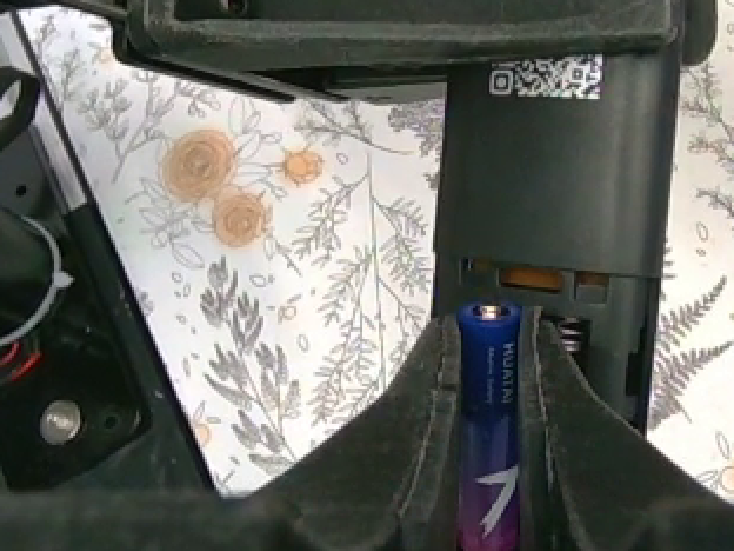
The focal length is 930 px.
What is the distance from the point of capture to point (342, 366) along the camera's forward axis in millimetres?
418

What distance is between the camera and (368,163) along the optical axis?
448mm

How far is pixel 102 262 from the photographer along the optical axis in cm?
48.1

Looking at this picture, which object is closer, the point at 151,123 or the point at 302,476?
the point at 302,476

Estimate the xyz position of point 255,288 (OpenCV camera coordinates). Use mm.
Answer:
(-51, 6, 445)

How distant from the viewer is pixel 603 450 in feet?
0.297

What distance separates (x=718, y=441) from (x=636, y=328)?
9.62 inches

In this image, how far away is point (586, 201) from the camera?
139 millimetres

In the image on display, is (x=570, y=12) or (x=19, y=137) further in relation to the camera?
(x=19, y=137)

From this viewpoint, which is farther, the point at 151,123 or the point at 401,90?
the point at 151,123

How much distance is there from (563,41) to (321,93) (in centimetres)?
6.7

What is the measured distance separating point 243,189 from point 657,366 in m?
0.217

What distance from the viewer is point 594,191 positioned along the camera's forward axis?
139mm

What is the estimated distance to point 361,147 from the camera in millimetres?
452

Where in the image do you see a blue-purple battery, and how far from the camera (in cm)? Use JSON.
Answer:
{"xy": [490, 436], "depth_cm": 13.1}

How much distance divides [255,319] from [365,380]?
0.063 metres

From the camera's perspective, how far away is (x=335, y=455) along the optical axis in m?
0.093

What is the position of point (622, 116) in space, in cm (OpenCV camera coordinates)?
(3.9, -2.4, 13.6)
